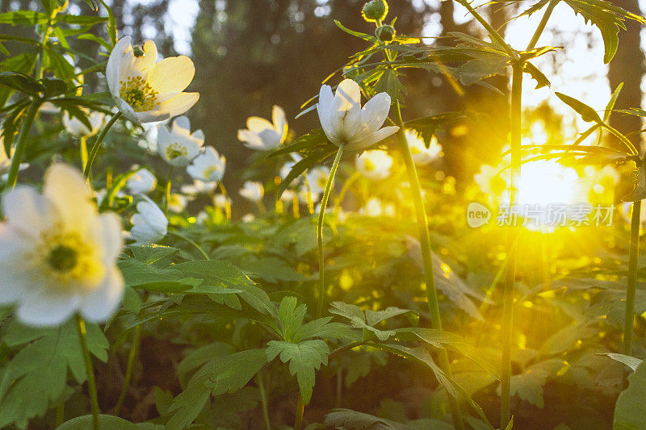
Whats the length of the yellow flower center at (69, 260)
In centimeters, please. Just the number. Answer: 1.9
How wide is the thin stalk at (509, 246) where the fingers would close on it, in centimeters? Just the number. Answer: 0.3
From this photo, how wide is the yellow flower center at (69, 260), in centimeters? Just the number. Answer: 1.4
How long is the green flower stem at (320, 232) physically, in centimeters? Just the number. Answer: 7.0
Find which of the yellow flower center at (69, 260) and the green flower stem at (320, 232) lies farther from the camera. Answer: green flower stem
